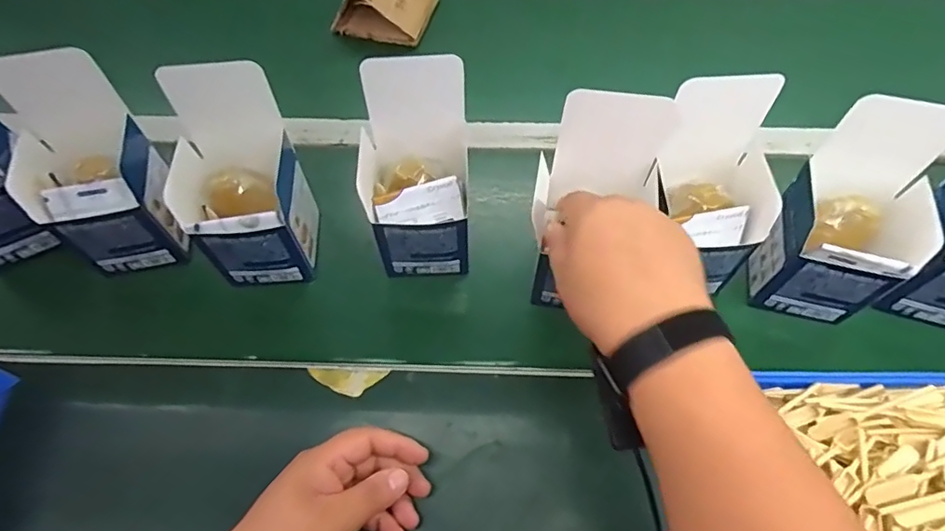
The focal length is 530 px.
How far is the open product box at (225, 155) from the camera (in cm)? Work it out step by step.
Opposite edges: (236, 60), (236, 285)
True span ≈ 19.3 cm
Span in pixels = 285 - 60 = 225 px
Distance from the camera = focal length * true span / span in pixels = 530 * 19.3 / 225 = 45.5 cm
